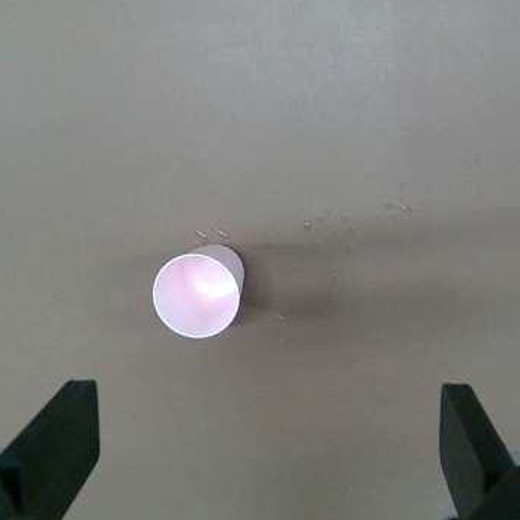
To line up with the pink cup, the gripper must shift left.
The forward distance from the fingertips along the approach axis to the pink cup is 407 mm.
